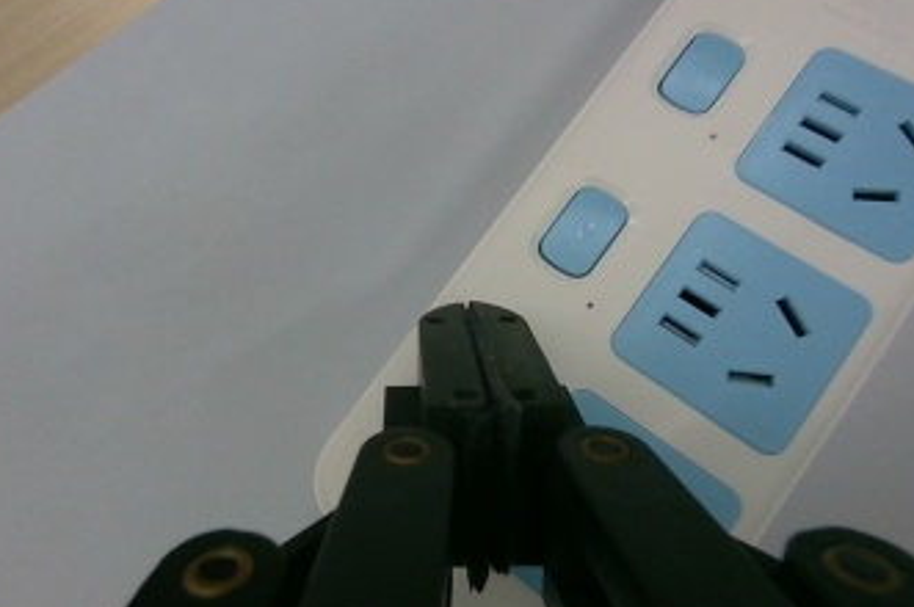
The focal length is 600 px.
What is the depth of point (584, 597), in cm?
6.7
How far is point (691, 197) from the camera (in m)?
0.116
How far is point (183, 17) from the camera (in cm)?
18.8
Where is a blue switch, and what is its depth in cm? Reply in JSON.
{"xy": [581, 233], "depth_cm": 11.7}
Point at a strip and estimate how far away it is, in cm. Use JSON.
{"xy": [719, 216], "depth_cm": 11.4}
